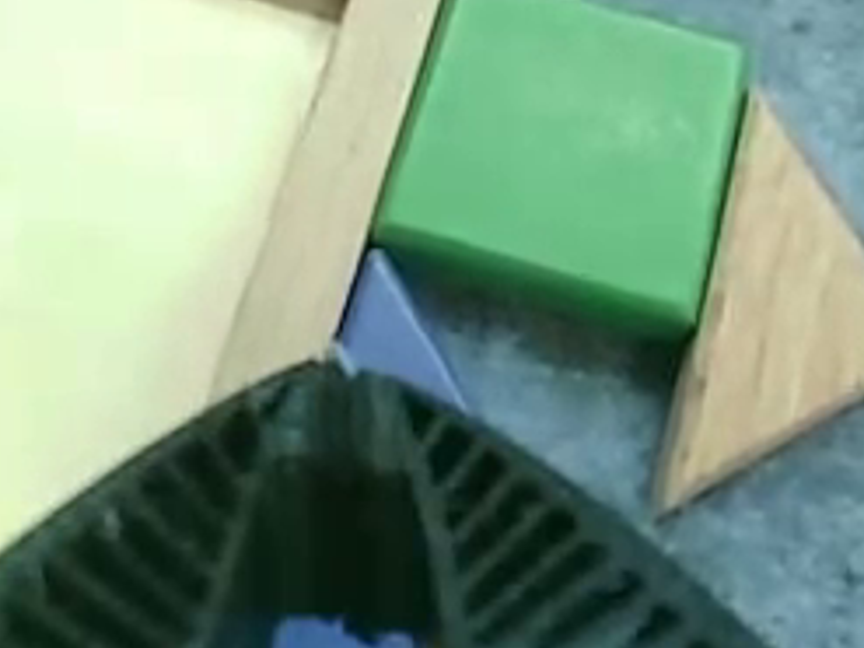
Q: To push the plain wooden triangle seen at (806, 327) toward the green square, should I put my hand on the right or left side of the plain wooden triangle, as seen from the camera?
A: right
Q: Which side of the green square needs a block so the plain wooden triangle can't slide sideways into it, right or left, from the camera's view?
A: right
